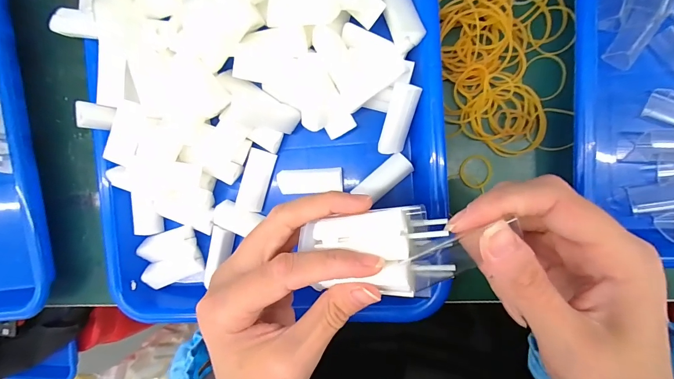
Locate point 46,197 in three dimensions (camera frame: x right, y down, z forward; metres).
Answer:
(-0.254, 0.007, 0.287)

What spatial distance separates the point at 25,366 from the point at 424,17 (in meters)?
0.84

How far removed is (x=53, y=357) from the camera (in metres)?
0.58

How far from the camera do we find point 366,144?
9.48 inches

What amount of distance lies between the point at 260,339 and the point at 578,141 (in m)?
0.22

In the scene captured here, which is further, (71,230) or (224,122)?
(71,230)

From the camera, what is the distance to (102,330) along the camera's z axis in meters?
0.63

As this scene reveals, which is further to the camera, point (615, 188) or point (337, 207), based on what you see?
point (615, 188)

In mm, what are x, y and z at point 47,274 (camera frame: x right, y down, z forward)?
(-240, 71, 273)

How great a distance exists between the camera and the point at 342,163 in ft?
0.80

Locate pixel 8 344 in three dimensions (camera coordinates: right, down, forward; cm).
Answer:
(-60.5, 28.6, 60.5)

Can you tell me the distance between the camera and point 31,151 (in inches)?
10.91

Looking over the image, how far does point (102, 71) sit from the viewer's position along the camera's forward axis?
0.741 ft

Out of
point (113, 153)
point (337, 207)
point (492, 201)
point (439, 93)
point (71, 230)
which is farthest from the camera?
point (71, 230)

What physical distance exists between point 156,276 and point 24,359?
0.58m

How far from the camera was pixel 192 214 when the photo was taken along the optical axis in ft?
0.81

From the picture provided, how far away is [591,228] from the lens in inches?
5.10

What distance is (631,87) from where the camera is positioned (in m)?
0.22

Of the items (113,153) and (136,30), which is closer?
(136,30)

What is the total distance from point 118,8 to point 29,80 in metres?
0.14

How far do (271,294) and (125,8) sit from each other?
0.720ft

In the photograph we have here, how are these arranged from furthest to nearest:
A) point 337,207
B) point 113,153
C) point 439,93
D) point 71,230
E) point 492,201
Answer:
1. point 71,230
2. point 113,153
3. point 439,93
4. point 337,207
5. point 492,201

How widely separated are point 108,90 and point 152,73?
0.129ft
